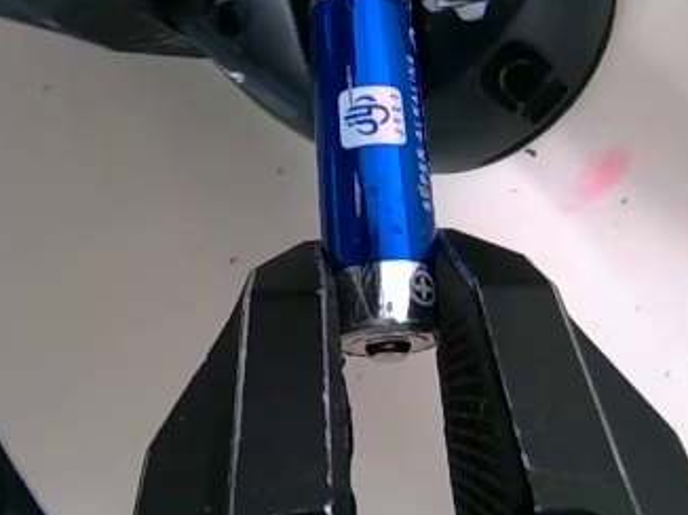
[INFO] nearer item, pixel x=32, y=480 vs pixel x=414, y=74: pixel x=414, y=74
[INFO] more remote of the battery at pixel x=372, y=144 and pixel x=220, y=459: battery at pixel x=372, y=144
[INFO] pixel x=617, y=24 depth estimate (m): 0.122
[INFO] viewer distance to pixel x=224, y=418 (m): 0.067
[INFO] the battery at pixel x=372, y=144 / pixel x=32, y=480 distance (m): 0.110
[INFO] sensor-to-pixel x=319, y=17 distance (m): 0.105
